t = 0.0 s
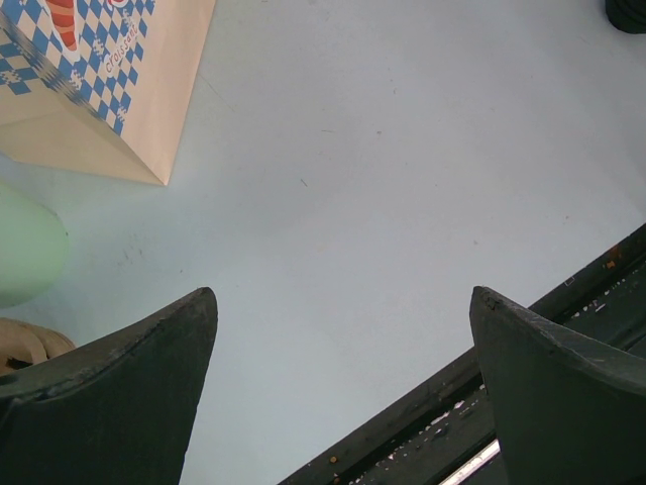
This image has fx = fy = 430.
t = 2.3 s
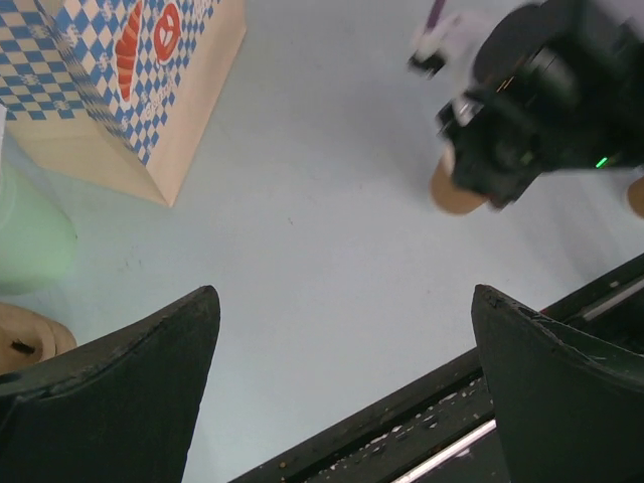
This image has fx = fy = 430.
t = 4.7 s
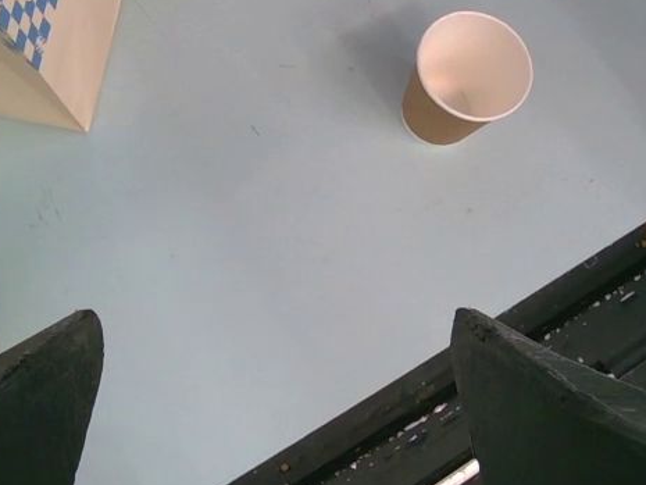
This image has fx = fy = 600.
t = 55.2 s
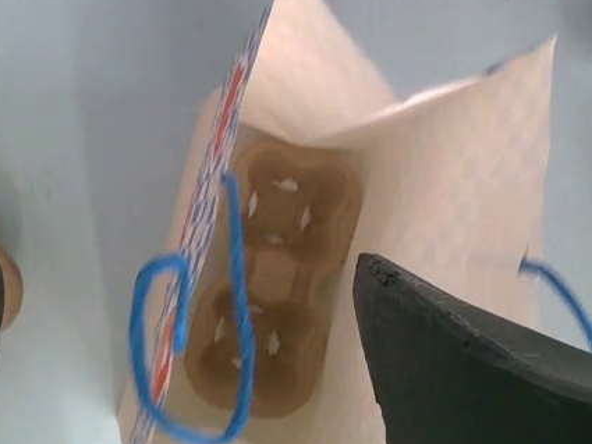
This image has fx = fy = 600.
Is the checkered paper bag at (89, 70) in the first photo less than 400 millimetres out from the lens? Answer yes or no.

Yes.

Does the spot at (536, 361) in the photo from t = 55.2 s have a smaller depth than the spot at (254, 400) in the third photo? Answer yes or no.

Yes.

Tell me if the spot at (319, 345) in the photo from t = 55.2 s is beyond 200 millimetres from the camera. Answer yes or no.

Yes.

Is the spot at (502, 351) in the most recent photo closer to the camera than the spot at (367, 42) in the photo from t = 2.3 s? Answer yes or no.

Yes.

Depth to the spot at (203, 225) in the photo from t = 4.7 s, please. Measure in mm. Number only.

485

